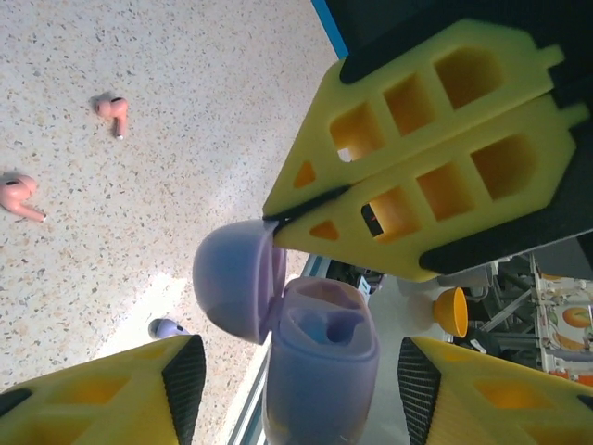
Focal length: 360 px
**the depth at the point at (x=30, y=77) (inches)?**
9.6in

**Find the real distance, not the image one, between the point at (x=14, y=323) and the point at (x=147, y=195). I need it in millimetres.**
129mm

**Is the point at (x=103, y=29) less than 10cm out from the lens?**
No

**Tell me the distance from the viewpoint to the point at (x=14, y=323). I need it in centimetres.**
22.0cm

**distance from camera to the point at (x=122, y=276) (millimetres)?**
277mm

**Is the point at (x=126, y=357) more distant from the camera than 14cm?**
No

